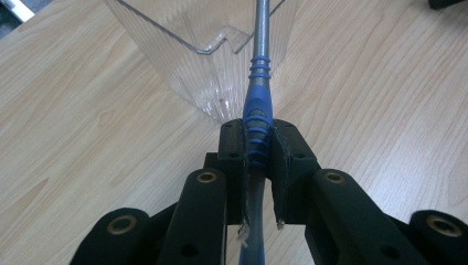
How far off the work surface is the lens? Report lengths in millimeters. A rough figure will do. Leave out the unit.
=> 203
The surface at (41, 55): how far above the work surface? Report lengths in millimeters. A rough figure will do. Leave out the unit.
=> 0
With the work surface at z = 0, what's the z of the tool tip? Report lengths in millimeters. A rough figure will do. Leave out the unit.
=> 98
